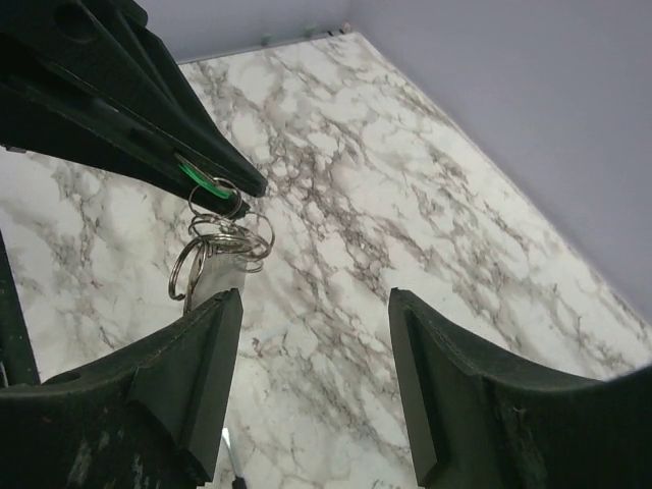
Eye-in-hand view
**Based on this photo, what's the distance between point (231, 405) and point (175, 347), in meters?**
Roughly 0.366 m in a straight line.

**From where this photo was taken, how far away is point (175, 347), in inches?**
It's about 3.6 in away.

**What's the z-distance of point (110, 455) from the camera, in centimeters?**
6.4 cm from the camera.

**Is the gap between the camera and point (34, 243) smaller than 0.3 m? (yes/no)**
No.

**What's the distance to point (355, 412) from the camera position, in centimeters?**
Its depth is about 43.7 cm.

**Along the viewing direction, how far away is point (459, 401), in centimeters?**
The camera is 7.0 cm from point (459, 401).

